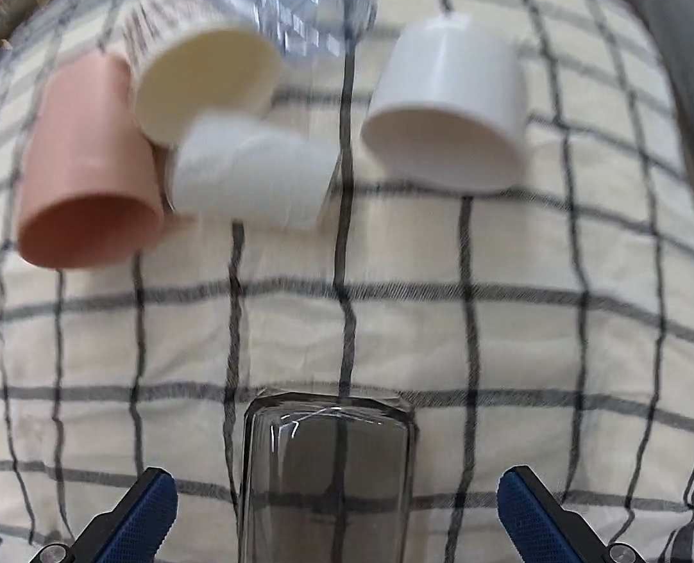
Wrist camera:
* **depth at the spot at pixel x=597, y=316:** 6.4 in
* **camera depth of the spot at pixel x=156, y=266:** 7.1 in
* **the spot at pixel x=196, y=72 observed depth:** 5.6 in
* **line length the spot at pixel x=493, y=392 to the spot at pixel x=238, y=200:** 5.3 in
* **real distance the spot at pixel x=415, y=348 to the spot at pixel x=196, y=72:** 6.0 in
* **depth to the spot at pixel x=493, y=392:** 6.4 in
